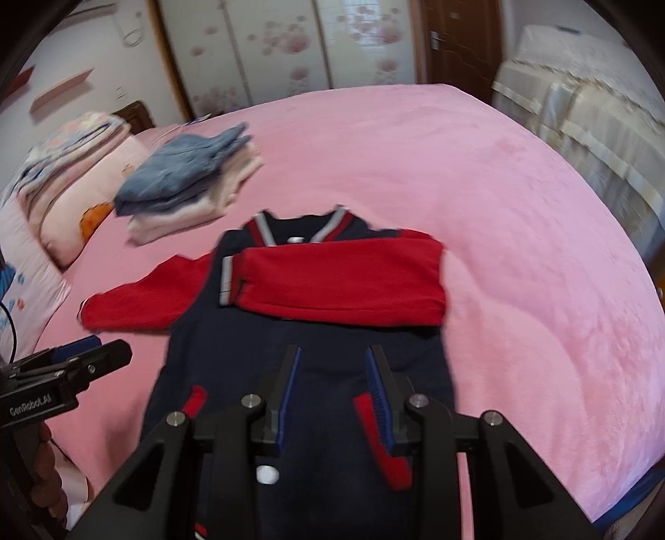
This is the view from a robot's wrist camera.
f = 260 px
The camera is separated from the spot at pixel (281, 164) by 51.4 centimeters.
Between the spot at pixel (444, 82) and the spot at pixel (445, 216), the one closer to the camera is the spot at pixel (445, 216).
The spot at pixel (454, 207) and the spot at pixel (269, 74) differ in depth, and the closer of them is the spot at pixel (454, 207).
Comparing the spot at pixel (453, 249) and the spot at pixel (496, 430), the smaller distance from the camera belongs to the spot at pixel (496, 430).
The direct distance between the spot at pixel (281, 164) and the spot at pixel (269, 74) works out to 181.5 centimeters.
